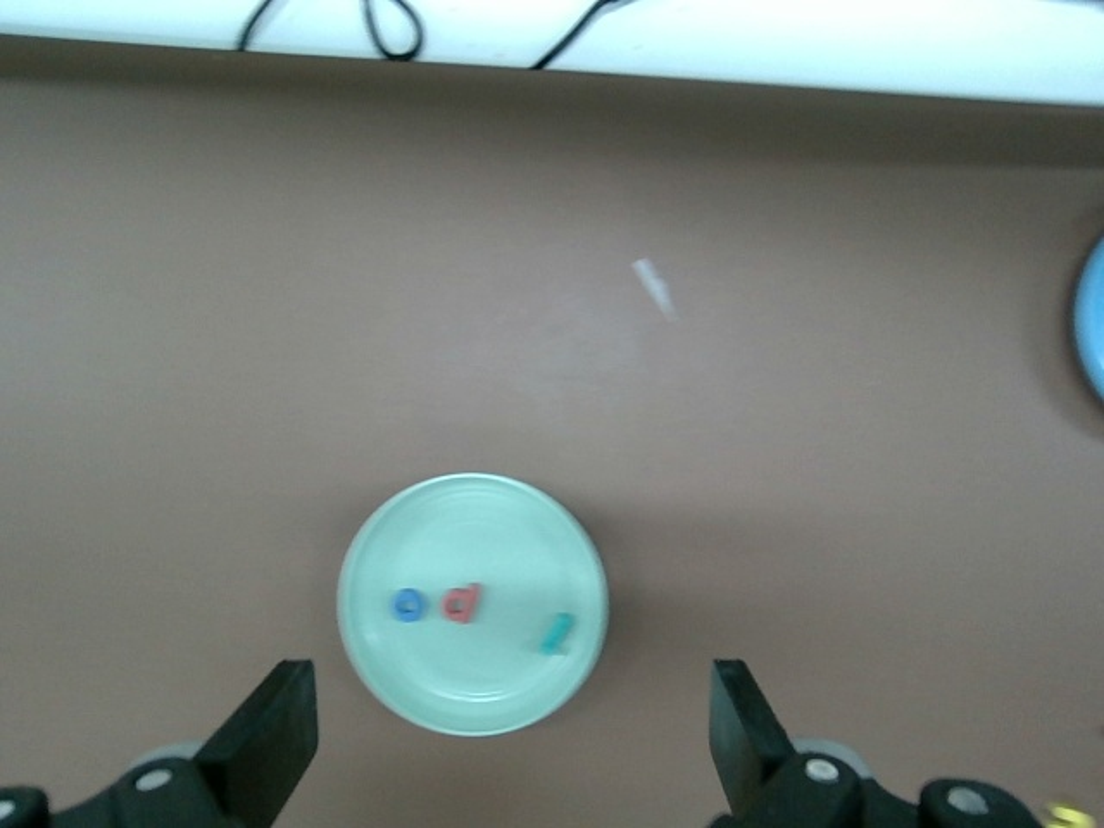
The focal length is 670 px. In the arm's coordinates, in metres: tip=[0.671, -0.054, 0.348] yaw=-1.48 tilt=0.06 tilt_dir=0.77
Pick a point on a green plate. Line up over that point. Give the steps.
Green plate: pixel (492, 656)
Going straight down, the gripper lands at: (563, 483)
Offset right in the image ≈ -0.058 m
Offset up in the image ≈ -0.134 m
Image right, in the arm's axes = (cos(yaw), sin(yaw)) = (cos(-1.48), sin(-1.48)) = (0.091, -0.996)
Image up, in the arm's axes = (-sin(yaw), cos(yaw)) = (0.996, 0.091)
Move = offset right * image right + offset up * image up = -0.058 * (0.091, -0.996) + (-0.134) * (0.996, 0.091) = (-0.139, 0.046) m
Target = tip + move = (0.671, -0.054) + (-0.139, 0.046) = (0.532, -0.008) m
Distance to move = sqrt((-0.139)^2 + 0.046^2) = 0.146 m
Already lined up (within 0.02 m)? 0.146 >= 0.02, so no
